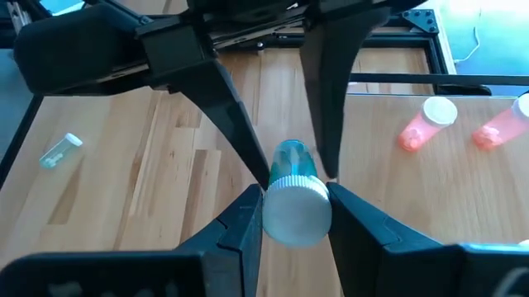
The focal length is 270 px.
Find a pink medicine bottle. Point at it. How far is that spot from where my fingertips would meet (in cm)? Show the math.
Where the fingertips would meet: at (295, 193), depth ≈ 10.9 cm
Pink medicine bottle: at (436, 116), depth ≈ 21.7 cm
Forward = object depth − fingertip depth = 21.7 − 10.9 = 10.8 cm
Right of the fingertips ≈ 12.5 cm
Down from the fingertips ≈ -4.4 cm
Distance = √(forward² + right² + down²) = √(10.8² + 12.5² + (-4.4)²) = 17.1 cm
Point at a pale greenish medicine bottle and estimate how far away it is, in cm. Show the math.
Pixel: (296, 203)
Edge pixels: (265, 193), (328, 193)
Span in the image = 328 − 265 = 63 px
Real span ≈ 2.2 cm
Depth = focal length × real span / span in the image = 270 × 2.2 / 63 = 9.4 cm
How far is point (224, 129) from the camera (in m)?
0.139
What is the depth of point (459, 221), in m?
0.245
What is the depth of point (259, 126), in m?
0.457
